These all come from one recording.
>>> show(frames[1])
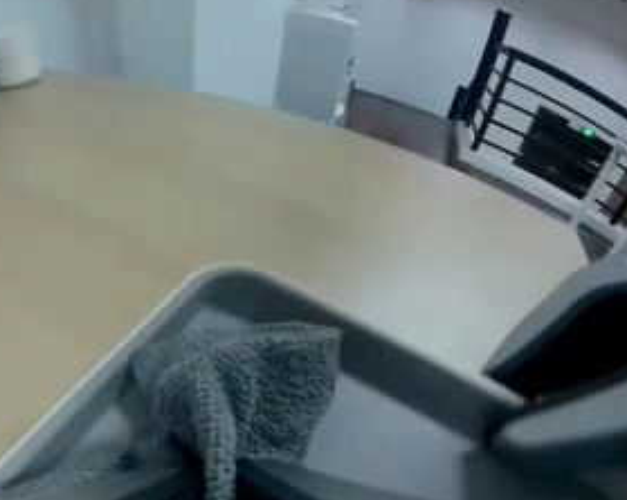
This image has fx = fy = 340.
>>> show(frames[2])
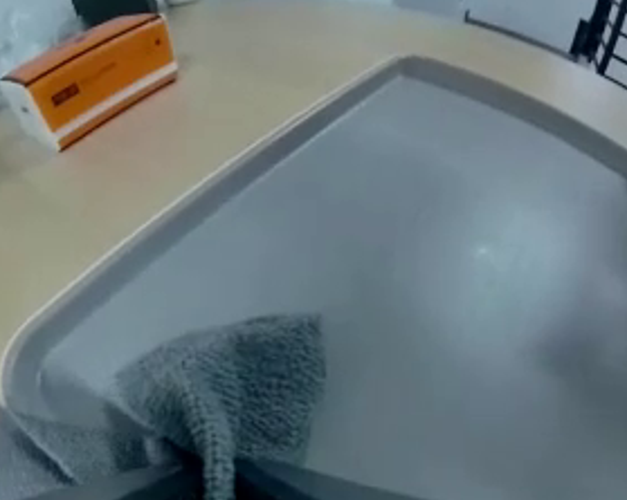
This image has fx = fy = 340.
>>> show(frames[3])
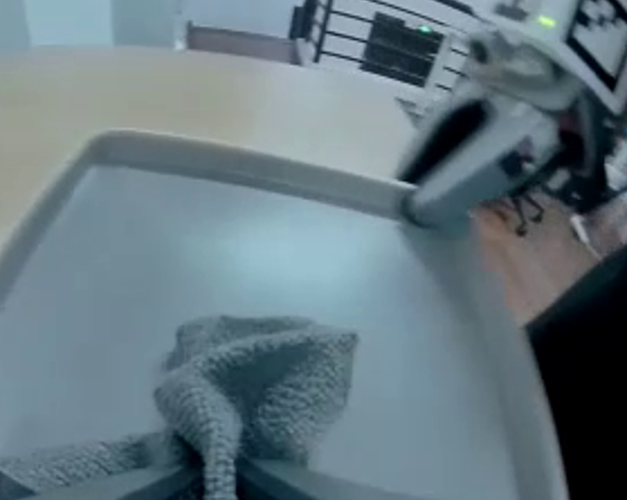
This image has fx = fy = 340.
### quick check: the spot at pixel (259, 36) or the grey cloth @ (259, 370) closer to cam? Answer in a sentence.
Checking the spot at pixel (259, 36) against the grey cloth @ (259, 370), the one with less depth is the grey cloth @ (259, 370).

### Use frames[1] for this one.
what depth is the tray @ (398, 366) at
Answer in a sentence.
The distance between the lens and the tray @ (398, 366) is 147 millimetres.

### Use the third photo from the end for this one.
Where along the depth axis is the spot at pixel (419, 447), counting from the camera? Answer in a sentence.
Relative to the camera, the spot at pixel (419, 447) sits at a depth of 130 millimetres.

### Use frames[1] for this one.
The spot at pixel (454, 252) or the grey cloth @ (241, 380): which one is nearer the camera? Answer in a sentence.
Of the grey cloth @ (241, 380) and the spot at pixel (454, 252), the one nearer the lens is the grey cloth @ (241, 380).

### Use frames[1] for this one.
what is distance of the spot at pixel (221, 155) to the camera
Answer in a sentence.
The spot at pixel (221, 155) sits 317 millimetres from the camera.

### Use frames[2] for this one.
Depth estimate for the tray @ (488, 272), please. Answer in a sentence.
The z-distance from the camera to the tray @ (488, 272) is 169 millimetres.

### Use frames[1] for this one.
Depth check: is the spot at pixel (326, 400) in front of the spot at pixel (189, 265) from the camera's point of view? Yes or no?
yes

